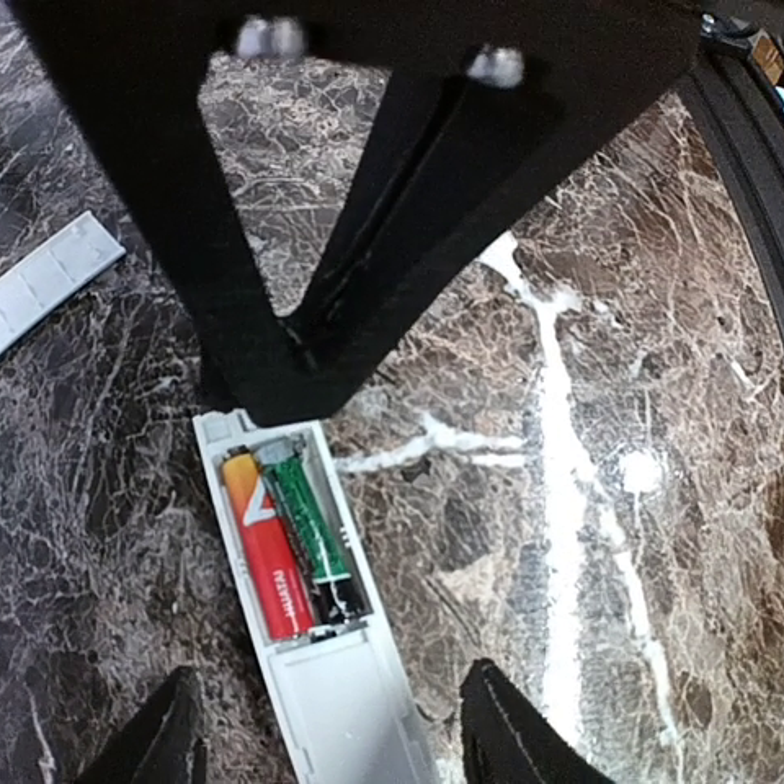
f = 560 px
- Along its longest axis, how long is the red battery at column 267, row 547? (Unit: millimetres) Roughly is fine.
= 42
